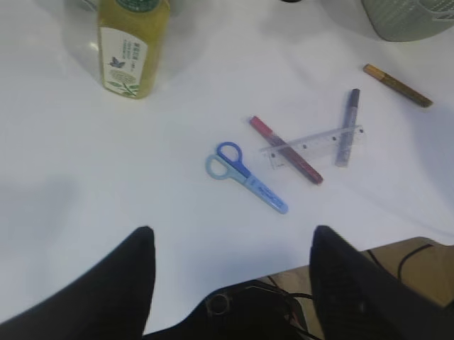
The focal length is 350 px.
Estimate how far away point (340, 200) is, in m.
0.480
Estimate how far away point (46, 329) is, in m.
0.064
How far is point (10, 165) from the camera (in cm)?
37.0
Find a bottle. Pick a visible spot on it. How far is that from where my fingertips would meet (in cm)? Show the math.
Where the fingertips would meet: pixel (234, 249), depth ≈ 12.0 cm
Bottle: pixel (131, 25), depth ≈ 30.9 cm
Forward = object depth - fingertip depth = 30.9 - 12.0 = 18.9 cm
Right of the fingertips ≈ -8.7 cm
Down from the fingertips ≈ -14.9 cm
Distance = √(forward² + right² + down²) = √(18.9² + (-8.7)² + (-14.9)²) = 25.6 cm
